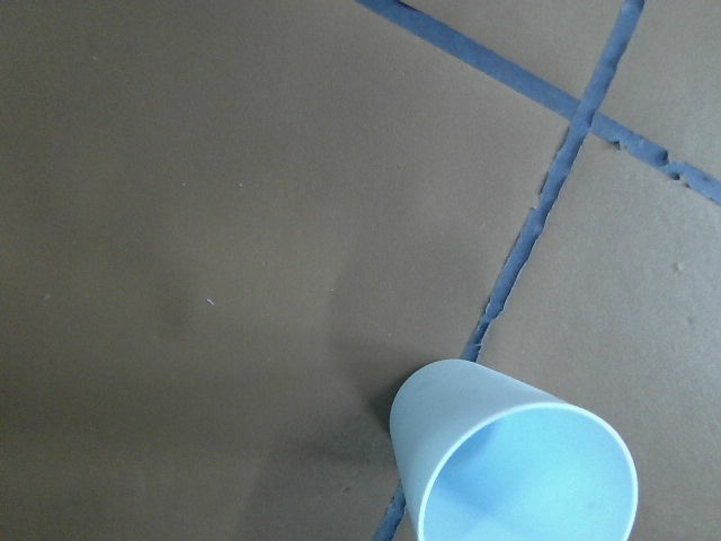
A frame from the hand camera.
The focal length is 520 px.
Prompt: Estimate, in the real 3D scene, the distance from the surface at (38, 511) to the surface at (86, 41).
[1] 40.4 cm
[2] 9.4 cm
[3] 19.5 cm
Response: 3

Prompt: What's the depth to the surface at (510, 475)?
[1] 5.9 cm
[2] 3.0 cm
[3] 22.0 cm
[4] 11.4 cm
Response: 3

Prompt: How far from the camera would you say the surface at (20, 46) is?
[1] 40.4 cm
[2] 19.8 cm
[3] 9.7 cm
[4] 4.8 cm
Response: 2

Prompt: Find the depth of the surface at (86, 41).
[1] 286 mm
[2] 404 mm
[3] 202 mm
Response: 3

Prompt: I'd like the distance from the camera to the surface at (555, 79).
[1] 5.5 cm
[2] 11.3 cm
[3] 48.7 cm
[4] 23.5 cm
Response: 4

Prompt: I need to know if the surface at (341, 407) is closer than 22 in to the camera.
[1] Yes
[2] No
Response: 1

